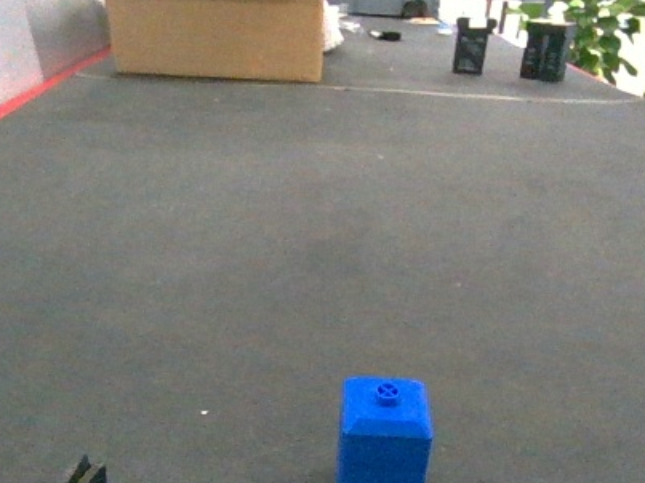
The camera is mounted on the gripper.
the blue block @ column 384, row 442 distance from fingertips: 8.7 inches
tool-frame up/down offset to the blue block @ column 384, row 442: down: 5.7 inches
